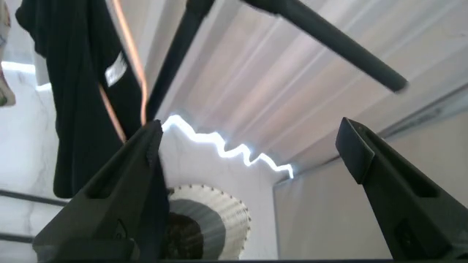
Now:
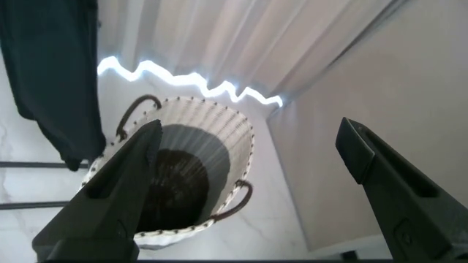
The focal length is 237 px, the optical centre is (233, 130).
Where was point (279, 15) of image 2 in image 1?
[301, 108]
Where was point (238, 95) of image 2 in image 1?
[251, 160]
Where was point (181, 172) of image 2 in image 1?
[181, 231]
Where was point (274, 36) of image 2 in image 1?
[294, 122]
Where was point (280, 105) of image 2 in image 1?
[290, 175]
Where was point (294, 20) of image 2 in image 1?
[314, 114]
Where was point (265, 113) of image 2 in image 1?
[274, 180]
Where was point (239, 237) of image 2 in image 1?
out of view
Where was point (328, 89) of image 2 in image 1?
[336, 179]
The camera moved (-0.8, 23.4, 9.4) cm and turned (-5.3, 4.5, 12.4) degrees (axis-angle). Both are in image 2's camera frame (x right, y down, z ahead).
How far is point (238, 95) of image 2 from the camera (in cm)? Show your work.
In image 1: (251, 160)
Lens distortion: small
With the camera's turn undone = (251, 160) rotated by (5.3, -4.5, -12.4) degrees = (236, 135)
Parallax in y = 135 - 95 = 40 px
Pixels from centre = 135 - 130 = 5 px
Depth = (focal length * move down - pixels from centre * move ahead) / parallax = (237 * 23.4 - 5 * 9.4) / 40 = (5545.8 - 47) / 40 = 5498.8 / 40 = 137.5 cm
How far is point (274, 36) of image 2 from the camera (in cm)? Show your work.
In image 1: (294, 122)
Lens distortion: small
With the camera's turn undone = (294, 122) rotated by (5.3, -4.5, -12.4) degrees = (270, 90)
Parallax in y = 90 - 36 = 54 px
Pixels from centre = 90 - 130 = -40 px
Depth = (focal length * move down - pixels from centre * move ahead) / parallax = (237 * 23.4 - (-40) * 9.4) / 54 = (5545.8 - (-376)) / 54 = 5921.8 / 54 = 109.7 cm
